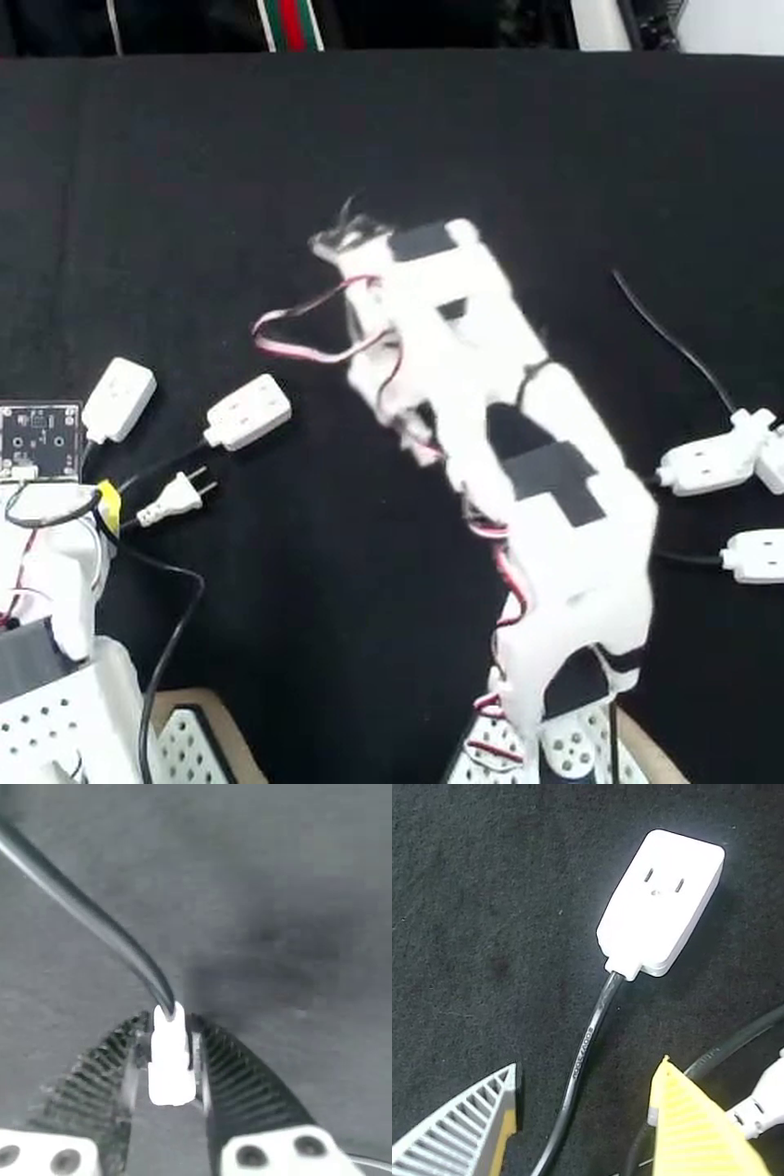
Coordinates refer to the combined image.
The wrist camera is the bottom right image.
The empty socket at <660, 901>, length end to end? No need to be exact.
Answer:
2 in.
For a 0.6 in opening, is the empty socket at <660, 901> narrow enough? True or false?
Answer:
False.
